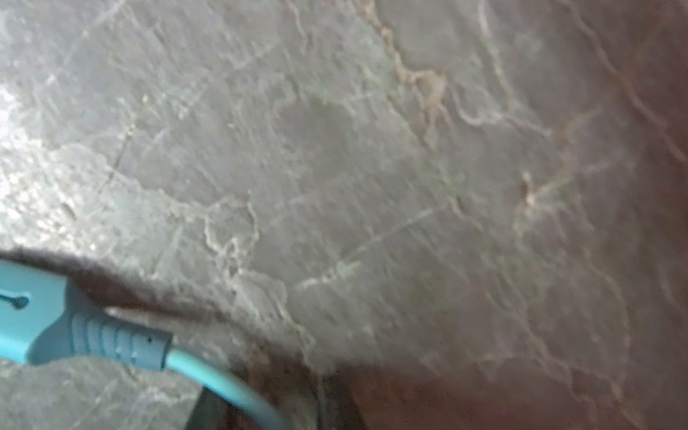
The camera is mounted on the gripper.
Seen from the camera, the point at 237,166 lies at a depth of 0.092 metres.
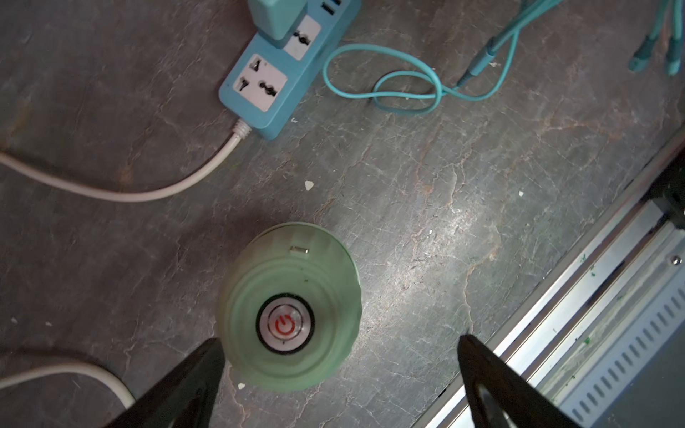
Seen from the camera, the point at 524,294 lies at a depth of 0.248 metres.
